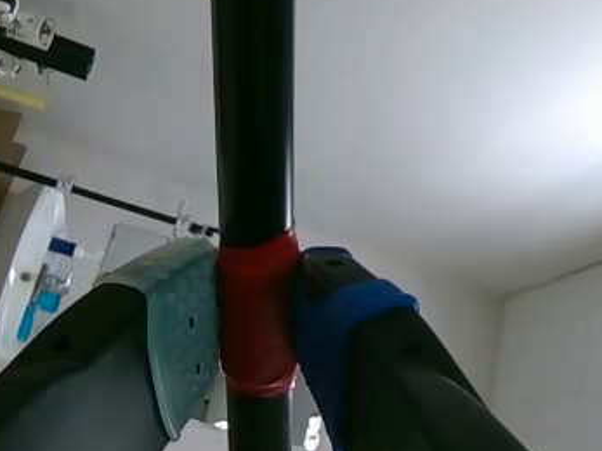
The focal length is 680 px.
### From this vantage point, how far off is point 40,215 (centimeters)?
~207.8 centimeters

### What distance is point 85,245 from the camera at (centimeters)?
~255.7 centimeters

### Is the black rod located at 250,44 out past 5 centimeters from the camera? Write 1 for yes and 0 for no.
1

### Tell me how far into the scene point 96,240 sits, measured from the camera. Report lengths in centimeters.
~257.6 centimeters

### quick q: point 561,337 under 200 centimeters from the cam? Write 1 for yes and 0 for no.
0

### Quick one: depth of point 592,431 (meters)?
~2.171 meters

